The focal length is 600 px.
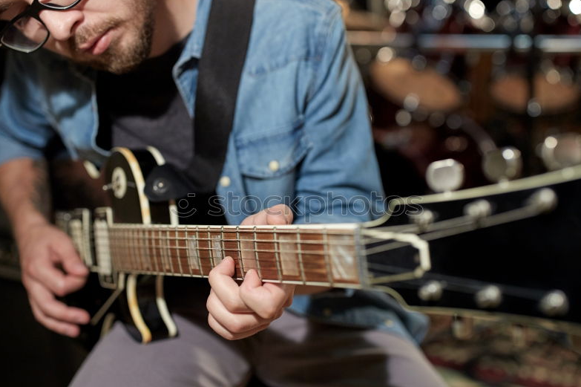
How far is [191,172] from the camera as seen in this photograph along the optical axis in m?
0.88

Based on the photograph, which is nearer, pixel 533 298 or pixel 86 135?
pixel 533 298

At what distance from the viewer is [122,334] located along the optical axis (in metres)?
1.00

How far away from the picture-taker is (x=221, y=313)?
66cm

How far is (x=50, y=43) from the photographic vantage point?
870mm

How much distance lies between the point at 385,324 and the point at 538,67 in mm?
1798

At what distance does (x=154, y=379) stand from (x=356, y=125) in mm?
507

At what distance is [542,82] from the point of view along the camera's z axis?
2520 millimetres

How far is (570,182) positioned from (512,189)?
0.07 m

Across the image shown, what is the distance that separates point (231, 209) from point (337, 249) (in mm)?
309

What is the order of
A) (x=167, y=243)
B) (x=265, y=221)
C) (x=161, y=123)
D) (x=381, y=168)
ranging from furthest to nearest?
1. (x=381, y=168)
2. (x=161, y=123)
3. (x=167, y=243)
4. (x=265, y=221)

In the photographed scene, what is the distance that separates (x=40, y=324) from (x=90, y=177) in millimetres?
407

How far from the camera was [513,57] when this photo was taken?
2563 millimetres

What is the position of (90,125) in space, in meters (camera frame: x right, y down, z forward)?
(-0.35, -0.12, 1.05)

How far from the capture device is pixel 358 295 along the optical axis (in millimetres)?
987

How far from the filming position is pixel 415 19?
249 cm

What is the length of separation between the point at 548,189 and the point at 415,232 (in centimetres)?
18

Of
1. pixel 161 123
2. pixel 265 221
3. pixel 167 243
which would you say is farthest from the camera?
pixel 161 123

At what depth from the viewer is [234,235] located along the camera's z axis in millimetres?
638

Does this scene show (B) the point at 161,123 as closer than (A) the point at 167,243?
No

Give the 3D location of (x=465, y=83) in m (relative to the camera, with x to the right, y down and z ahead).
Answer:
(0.77, -0.49, 2.64)

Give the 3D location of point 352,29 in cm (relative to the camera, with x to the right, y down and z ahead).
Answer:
(24, -65, 238)
